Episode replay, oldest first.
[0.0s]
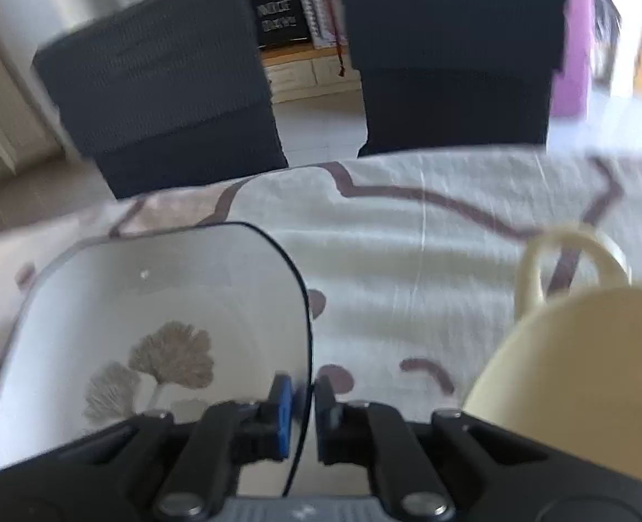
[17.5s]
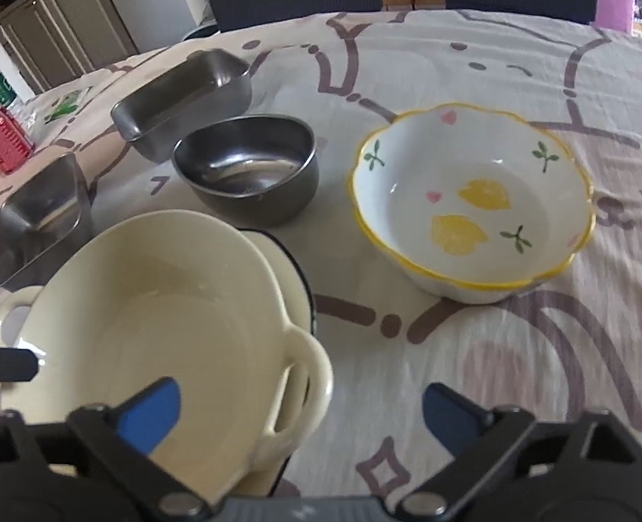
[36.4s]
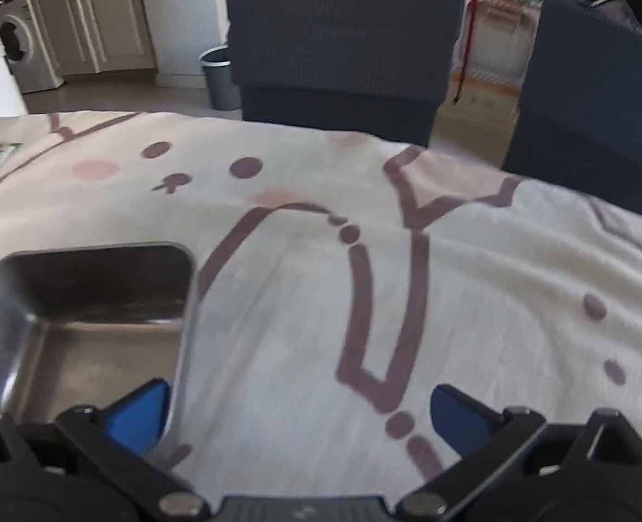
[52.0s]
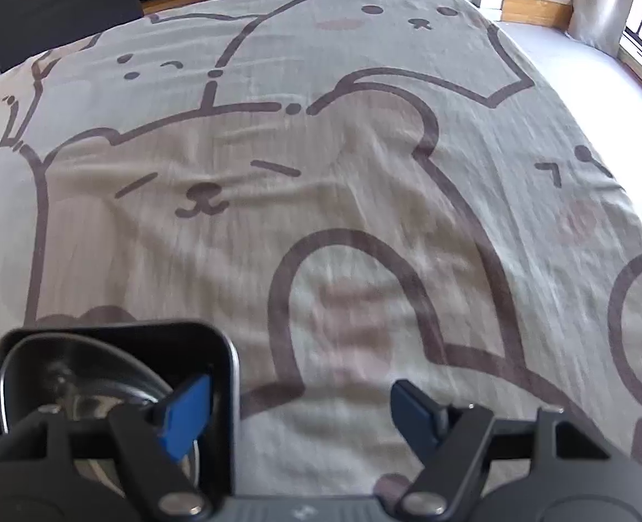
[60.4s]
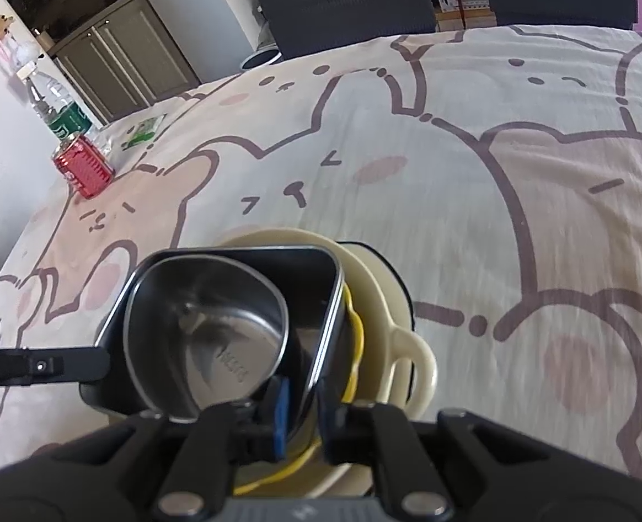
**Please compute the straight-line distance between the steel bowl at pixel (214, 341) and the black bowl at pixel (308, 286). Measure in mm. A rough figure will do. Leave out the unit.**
57

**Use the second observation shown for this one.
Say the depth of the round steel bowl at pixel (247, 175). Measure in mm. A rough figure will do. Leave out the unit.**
336

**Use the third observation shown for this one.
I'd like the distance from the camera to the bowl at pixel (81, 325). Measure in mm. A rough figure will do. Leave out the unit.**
210

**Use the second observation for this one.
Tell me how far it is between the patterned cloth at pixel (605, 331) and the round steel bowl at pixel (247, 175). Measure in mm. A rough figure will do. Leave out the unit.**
292

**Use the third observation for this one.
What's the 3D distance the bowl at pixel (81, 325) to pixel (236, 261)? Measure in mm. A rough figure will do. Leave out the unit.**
102

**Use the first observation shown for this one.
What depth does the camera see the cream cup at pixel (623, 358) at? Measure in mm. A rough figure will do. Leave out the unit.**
151

